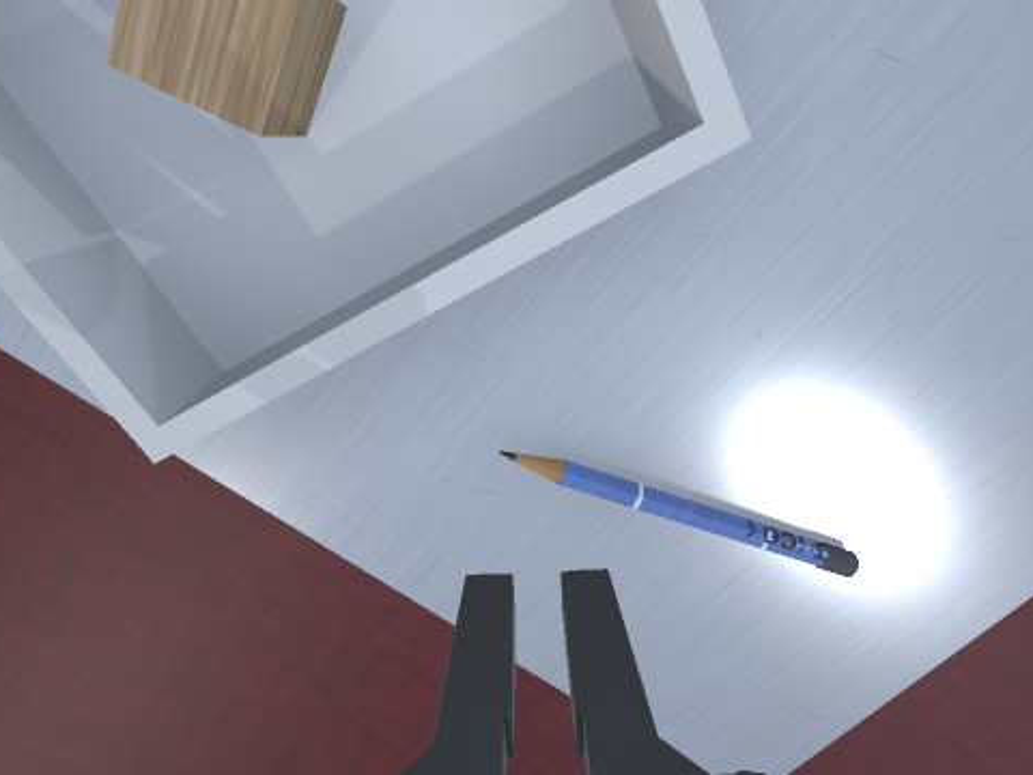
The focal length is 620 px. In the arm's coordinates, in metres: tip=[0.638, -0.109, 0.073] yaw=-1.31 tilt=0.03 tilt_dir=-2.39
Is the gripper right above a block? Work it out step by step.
Block: pixel (233, 57)
Spot straight below the gripper: (529, 461)
Gap right in the image ≈ -0.052 m
Gap up in the image ≈ 0.106 m
Image right, in the arm's axes = (cos(yaw), sin(yaw)) = (cos(-1.31), sin(-1.31)) = (0.258, -0.966)
Image up, in the arm's axes = (-sin(yaw), cos(yaw)) = (0.966, 0.258)
Move = gap right · image right + gap up · image up = -0.052 · (0.258, -0.966) + 0.106 · (0.966, 0.258) = (0.089, 0.078) m
Goal = tip + move = (0.638, -0.109) + (0.089, 0.078) = (0.727, -0.031) m
Length of the move = √(0.089² + 0.078²) = 0.118 m
Lined up (within 0.02 m)? 0.118 ≥ 0.02, so no
